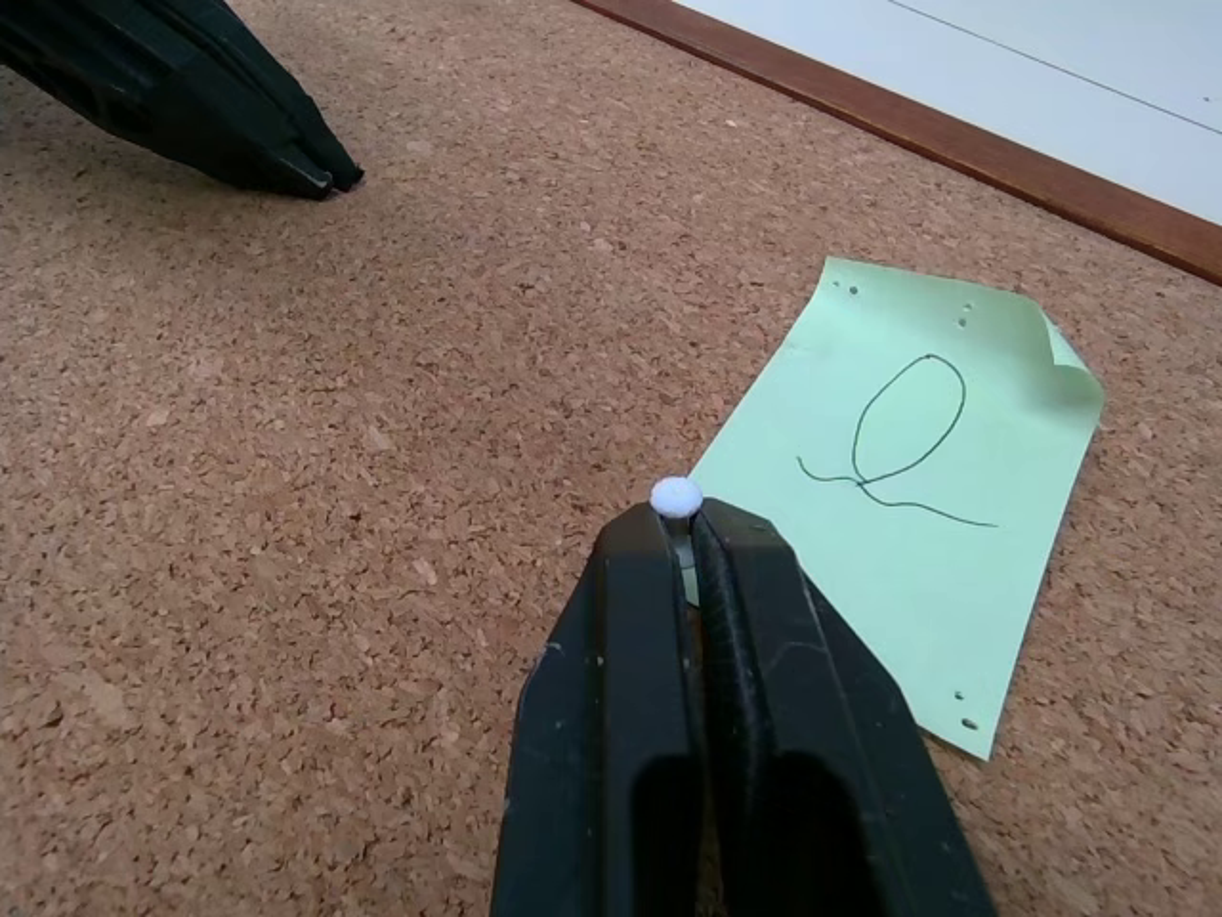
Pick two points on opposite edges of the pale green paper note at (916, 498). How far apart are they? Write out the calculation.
True size ≈ 5.1 cm
Endpoints: (720, 434), (1052, 543)
Size in pixels = sqrt((1052 - 720)^2 + (543 - 434)^2) = 349 px
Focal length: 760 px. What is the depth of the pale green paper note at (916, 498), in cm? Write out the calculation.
Distance from the camera = focal length * true size / size in pixels = 760 * 5.1 / 349 = 11.1 cm
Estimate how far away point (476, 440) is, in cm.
11.7
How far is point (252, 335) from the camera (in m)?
0.129
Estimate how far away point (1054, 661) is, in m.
0.098
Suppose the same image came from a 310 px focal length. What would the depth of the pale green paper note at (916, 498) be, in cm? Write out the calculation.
Distance from the camera = focal length * true size / size in pixels = 310 * 5.1 / 349 = 4.5 cm
